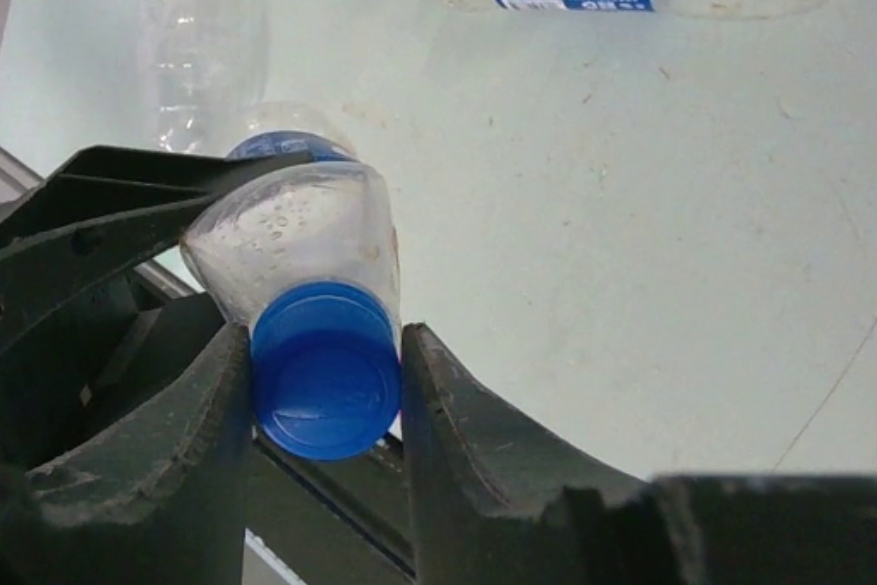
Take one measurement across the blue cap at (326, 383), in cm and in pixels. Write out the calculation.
Physical span ≈ 3.4 cm
Endpoints: (326, 282), (326, 458)
Span in pixels = 458 - 282 = 176 px
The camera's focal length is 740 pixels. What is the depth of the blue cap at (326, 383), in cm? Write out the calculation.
Distance = focal length × physical span / span in pixels = 740 × 3.4 / 176 = 14.3 cm
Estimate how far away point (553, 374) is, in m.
0.384
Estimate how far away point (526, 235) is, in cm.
39.0
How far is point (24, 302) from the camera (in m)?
0.183
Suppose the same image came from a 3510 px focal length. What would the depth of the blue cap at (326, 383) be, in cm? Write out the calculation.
Distance = focal length × physical span / span in pixels = 3510 × 3.4 / 176 = 67.8 cm
